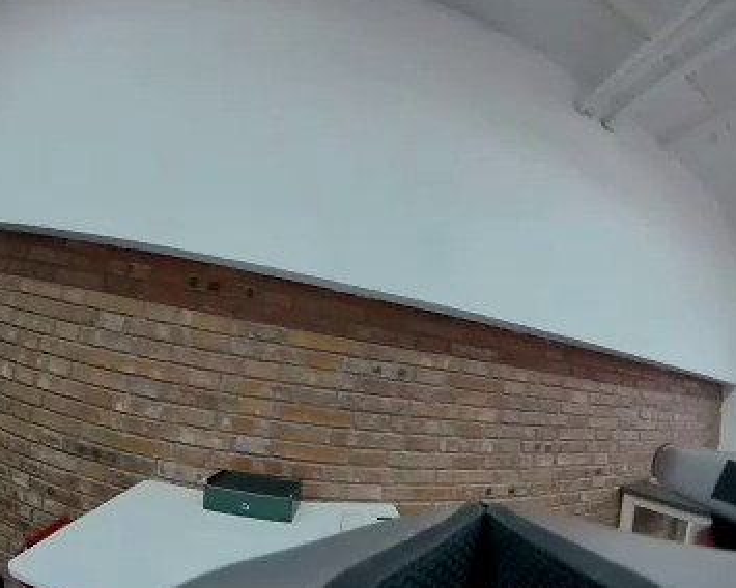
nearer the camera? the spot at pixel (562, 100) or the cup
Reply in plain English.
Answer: I can't tell, because I don't see any cup.
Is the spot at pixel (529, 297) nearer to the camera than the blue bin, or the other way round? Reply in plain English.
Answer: The camera can't see the blue bin from here.
